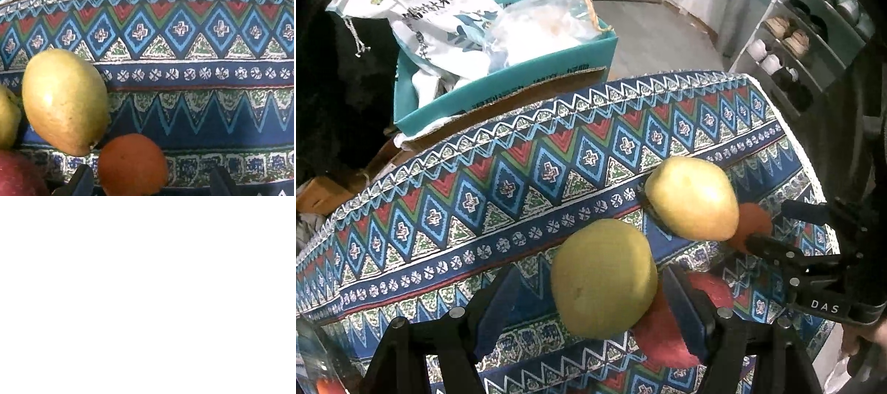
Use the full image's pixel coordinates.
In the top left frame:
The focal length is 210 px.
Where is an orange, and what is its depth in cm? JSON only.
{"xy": [133, 167], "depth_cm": 11.8}
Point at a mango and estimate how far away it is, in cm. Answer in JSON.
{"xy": [64, 100], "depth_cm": 11.5}
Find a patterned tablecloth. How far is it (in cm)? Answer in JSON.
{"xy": [193, 86], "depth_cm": 16.7}
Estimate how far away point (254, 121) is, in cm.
15.1
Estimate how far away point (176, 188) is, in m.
0.148
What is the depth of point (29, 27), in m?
0.181
